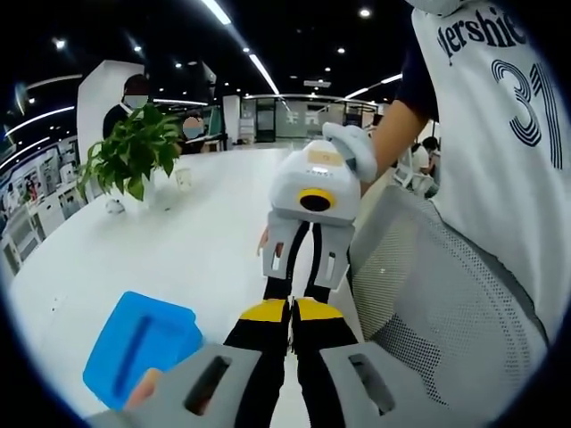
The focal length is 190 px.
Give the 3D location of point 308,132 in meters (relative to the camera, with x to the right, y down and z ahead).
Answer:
(0.613, -2.579, 5.444)

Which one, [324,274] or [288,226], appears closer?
[324,274]

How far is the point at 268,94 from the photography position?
16.570ft

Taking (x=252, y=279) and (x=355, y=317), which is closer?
(x=355, y=317)

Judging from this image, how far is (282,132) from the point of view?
5.489m

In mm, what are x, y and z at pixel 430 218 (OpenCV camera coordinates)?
(190, 5, 200)

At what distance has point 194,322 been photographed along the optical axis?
6.61 inches

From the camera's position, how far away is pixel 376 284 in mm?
260

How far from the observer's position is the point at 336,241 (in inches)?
6.67

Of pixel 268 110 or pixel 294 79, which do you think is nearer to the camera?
pixel 294 79

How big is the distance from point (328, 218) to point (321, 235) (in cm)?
2.3

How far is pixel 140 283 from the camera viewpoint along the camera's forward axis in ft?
0.803

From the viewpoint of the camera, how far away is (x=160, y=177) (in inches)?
34.10

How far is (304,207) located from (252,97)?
6.248 metres

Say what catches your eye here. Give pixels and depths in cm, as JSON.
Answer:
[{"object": "potted plant", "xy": [134, 156], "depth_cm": 36.7}]

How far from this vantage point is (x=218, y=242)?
376 mm

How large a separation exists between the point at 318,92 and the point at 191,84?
3.853 metres

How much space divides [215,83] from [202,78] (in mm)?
291
